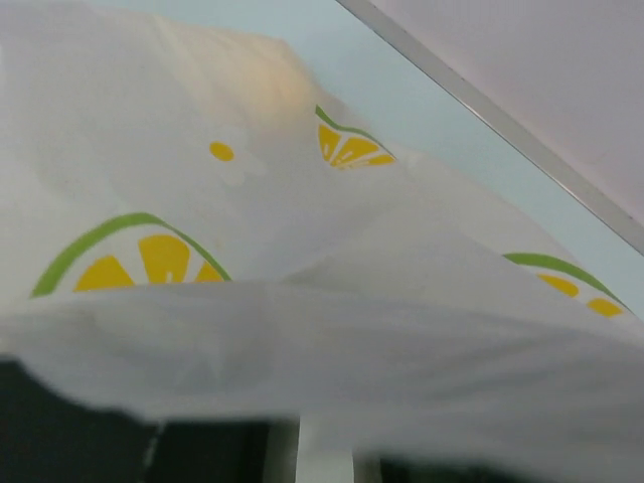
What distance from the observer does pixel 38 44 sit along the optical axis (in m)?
0.312

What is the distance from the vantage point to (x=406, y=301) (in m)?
0.278

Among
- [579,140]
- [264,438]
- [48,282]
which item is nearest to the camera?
[264,438]

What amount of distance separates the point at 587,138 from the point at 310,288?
10.23 inches

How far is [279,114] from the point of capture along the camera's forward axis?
314 millimetres

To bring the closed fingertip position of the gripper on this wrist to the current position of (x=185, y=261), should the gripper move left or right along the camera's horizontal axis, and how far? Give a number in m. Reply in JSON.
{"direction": "left", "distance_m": 0.096}

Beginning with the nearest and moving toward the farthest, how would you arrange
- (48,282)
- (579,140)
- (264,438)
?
(264,438), (48,282), (579,140)

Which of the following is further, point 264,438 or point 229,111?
point 229,111

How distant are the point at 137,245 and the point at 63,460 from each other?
0.274 m

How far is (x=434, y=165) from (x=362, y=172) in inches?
2.46

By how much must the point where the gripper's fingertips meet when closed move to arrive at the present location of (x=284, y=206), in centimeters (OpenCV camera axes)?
(-2.7, -3.9, 14.6)

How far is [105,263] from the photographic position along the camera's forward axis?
10.85 inches

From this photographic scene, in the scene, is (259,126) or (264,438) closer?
(264,438)

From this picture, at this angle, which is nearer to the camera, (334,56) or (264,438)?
(264,438)

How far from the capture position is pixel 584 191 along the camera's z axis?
0.343 m

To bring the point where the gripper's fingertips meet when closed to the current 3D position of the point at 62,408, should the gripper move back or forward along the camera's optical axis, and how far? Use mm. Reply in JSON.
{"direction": "back", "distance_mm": 116}

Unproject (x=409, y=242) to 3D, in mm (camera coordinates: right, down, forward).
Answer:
(65, 4, 296)

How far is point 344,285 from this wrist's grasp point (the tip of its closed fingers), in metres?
0.134

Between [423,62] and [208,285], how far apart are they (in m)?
0.270

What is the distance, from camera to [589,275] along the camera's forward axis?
0.318 meters

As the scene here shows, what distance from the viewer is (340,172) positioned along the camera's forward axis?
0.308 meters

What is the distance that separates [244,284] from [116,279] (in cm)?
8.9

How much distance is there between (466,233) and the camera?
30.8 centimetres

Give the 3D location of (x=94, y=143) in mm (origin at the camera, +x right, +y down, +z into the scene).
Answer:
(-172, -70, 298)

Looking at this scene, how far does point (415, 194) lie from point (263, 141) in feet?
0.413

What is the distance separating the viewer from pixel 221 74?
1.046ft

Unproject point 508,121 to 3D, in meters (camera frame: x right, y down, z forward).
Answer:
(0.168, -0.104, 0.353)
